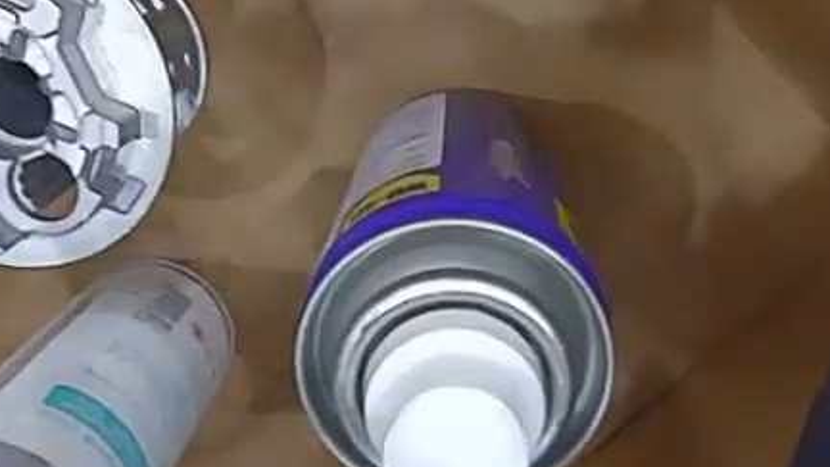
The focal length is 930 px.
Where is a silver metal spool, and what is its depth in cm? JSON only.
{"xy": [10, 97], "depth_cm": 16.3}
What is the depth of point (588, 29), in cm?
20.1
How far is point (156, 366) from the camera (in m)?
0.187
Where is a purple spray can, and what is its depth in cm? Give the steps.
Location: (462, 279)
Edge pixels: (296, 381), (581, 248)
Size in pixels = √((581 − 296)² + (381 − 248)²) = 315 px
Physical size ≈ 4.1 cm
Distance from the camera = focal length × physical size ÷ size in pixels = 930 × 4.1 ÷ 315 = 12.1 cm
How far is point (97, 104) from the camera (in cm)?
16.1
